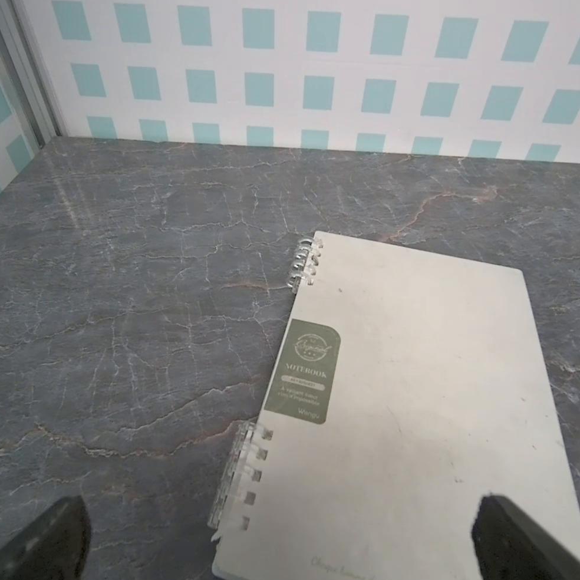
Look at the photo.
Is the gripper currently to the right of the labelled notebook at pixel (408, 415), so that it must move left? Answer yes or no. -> no
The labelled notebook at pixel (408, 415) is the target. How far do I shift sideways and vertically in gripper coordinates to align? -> right 7.0 centimetres, down 5.7 centimetres
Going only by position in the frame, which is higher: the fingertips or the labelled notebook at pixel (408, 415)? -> the labelled notebook at pixel (408, 415)
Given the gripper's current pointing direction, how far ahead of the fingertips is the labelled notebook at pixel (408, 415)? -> roughly 9.8 centimetres
